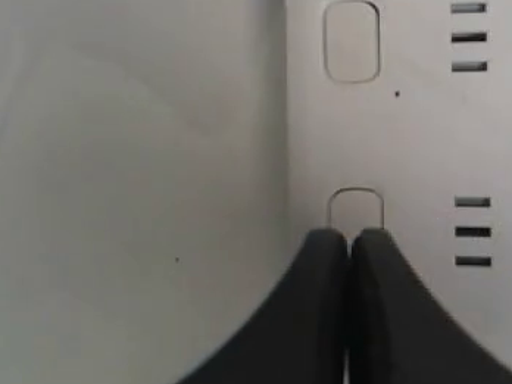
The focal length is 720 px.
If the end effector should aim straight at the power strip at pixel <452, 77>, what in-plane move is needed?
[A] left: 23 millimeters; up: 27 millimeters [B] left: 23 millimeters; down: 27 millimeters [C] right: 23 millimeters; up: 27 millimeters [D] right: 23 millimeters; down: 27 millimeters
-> C
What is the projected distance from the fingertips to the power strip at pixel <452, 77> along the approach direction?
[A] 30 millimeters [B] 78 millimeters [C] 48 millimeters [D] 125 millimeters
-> C
